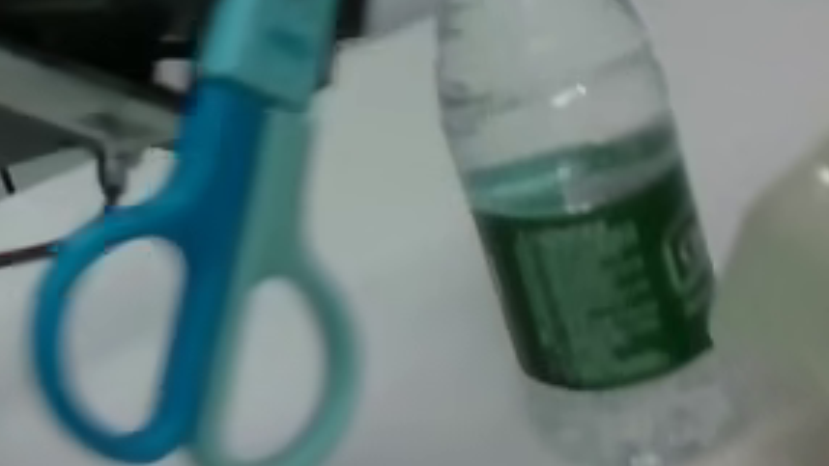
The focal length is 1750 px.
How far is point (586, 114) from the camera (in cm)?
45.8
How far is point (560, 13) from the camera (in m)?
0.457
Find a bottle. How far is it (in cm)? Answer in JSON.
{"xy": [552, 82], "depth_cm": 45.8}
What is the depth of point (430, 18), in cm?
92.2
